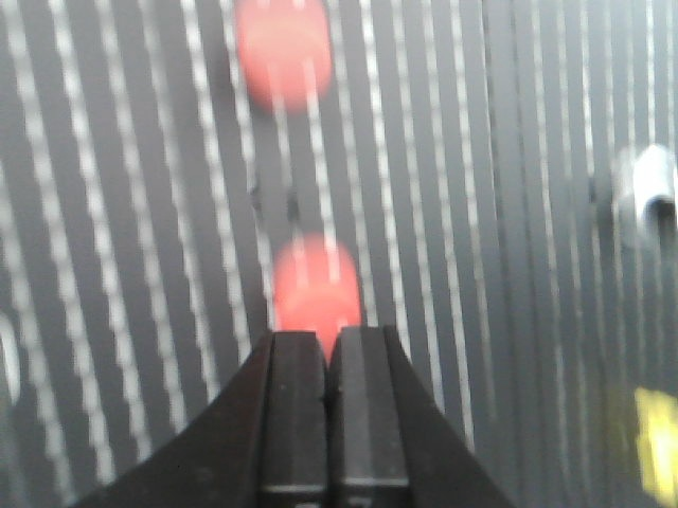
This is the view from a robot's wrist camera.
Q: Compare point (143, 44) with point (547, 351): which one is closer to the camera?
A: Point (143, 44)
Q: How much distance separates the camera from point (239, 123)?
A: 8.8 in
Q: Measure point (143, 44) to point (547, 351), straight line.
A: 10.2 in
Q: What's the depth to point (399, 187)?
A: 9.9 in
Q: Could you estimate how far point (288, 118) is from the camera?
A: 9.0 in
